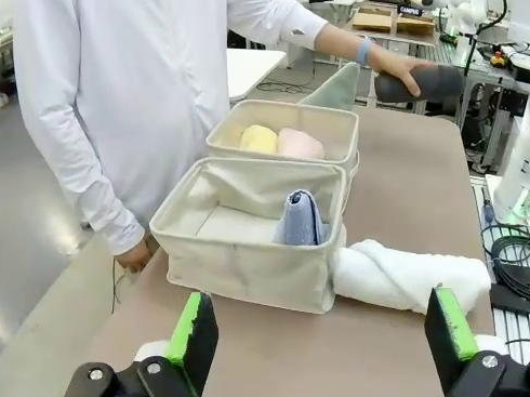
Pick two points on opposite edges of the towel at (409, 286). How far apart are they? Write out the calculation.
Actual size ≈ 8.5 cm
Opposite edges: (406, 308), (416, 254)
Size in the image = √((416 - 406)² + (308 - 254)²) = 55 px
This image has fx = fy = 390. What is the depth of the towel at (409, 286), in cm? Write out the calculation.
Distance from the camera = focal length · actual size / size in the image = 390 · 8.5 / 55 = 60.3 cm
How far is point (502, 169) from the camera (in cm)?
243.6
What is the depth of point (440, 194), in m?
0.853
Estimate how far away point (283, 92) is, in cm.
393.2
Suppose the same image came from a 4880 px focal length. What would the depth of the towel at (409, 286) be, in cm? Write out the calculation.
Distance from the camera = focal length · actual size / size in the image = 4880 · 8.5 / 55 = 754.2 cm
